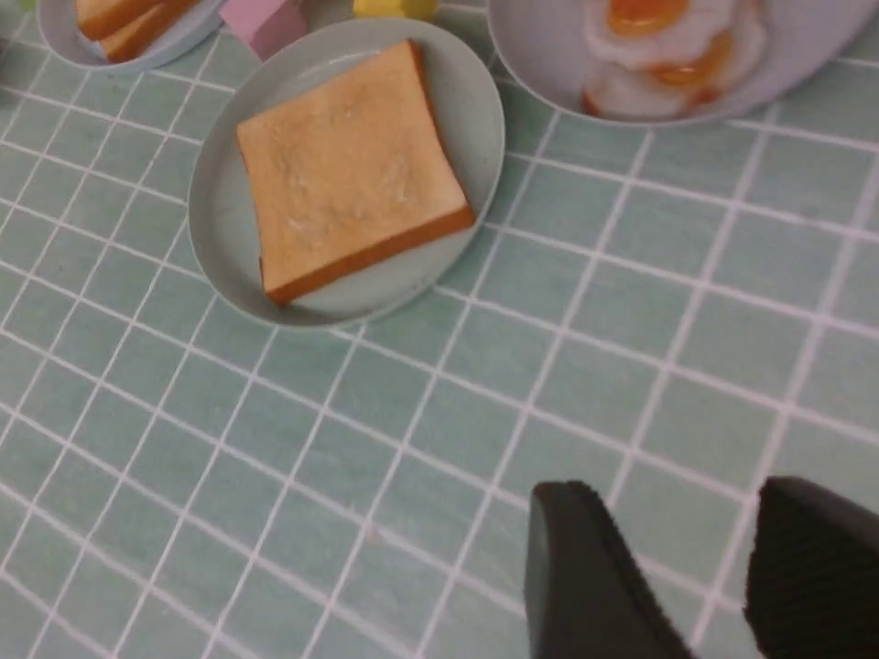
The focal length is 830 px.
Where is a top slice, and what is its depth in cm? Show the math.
Position in the image: (353, 181)
Edge pixels: (257, 209), (437, 133)
Apparent size = √((437 − 257)² + (209 − 133)²) = 195 px
Real size ≈ 10.8 cm
Depth = focal length × real size ÷ apparent size = 830 × 10.8 ÷ 195 = 46.0 cm
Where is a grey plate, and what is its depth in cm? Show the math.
Position in the image: (382, 286)
Edge pixels: (224, 297), (471, 50)
Apparent size = √((471 − 224)² + (297 − 50)²) = 349 px
Real size ≈ 18.8 cm
Depth = focal length × real size ÷ apparent size = 830 × 18.8 ÷ 349 = 44.7 cm
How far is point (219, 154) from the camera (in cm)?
49.8
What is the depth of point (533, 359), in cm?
38.7
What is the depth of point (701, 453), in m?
0.343
